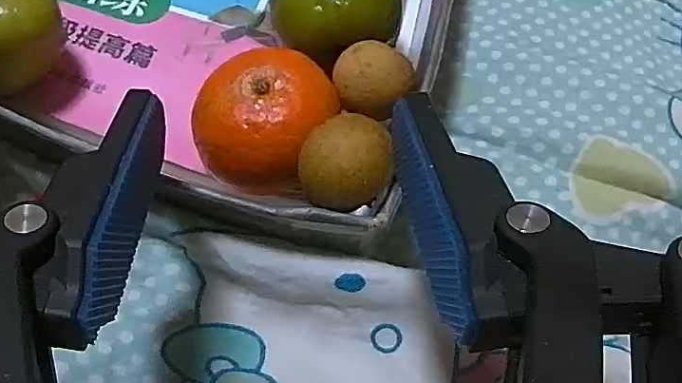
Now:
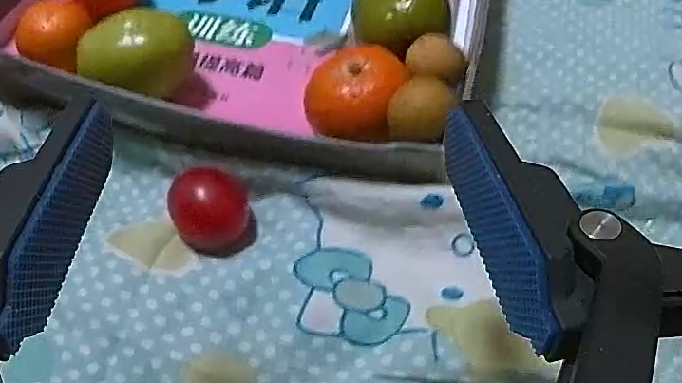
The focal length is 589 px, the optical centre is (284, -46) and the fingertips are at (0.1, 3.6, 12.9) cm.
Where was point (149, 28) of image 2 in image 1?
out of view
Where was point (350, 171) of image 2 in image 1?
[247, 229]
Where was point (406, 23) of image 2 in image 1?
[339, 19]
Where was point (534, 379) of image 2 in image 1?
out of view
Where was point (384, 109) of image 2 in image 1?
[295, 155]
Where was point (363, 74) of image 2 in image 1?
[272, 95]
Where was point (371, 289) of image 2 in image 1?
out of view
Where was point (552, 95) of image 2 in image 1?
[521, 125]
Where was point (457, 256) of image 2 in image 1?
[377, 351]
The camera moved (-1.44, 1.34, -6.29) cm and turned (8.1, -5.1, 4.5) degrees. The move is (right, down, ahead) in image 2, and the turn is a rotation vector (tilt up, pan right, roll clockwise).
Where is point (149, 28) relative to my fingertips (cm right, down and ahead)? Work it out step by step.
Match in image 1: out of view, so can't triangulate
Depth by eye ≈ 23.0 cm
Right of the camera = (x − centre x) × depth / focal length = (149 − 284) × 23.0 / 589 = -5.3 cm
Down from the camera = (y − centre y) × depth / focal length = (28 − (-46)) × 23.0 / 589 = 2.9 cm
Offset = (right, down, depth) − fingertips = (-5.3, 2.9, 23.0) − (0.1, 3.6, 12.9) = (-5.4, -0.7, 10.1) cm
Would closing now pinch that exact spot? no
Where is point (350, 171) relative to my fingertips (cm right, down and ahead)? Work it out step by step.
Match in image 1: (247, 229)
Lens distortion: noticeable, but triangulation still works here
Corrected for the turn = (247, 229) rotated by (-8.1, 5.1, -4.5) degrees = (326, 338)
Disparity in y = 338 − 171 = 167 px
Pixels from centre = 338 − (-46) = 384 px
Depth = (focal length × move down − pixels from centre × move ahead) / disparity = (589 × 1.34 − 384 × (-6.29)) / 167 = (789.26 − (-2415.36)) / 167 = 3204.62 / 167 = 19.2 cm
Right of the camera ≈ 2.3 cm
Down from the camera ≈ 7.5 cm
Offset = (right, down, depth) − fingertips = (2.3, 7.5, 19.2) − (0.1, 3.6, 12.9) = (2.2, 3.9, 6.3) cm
Would closing now pinch that exact spot? no
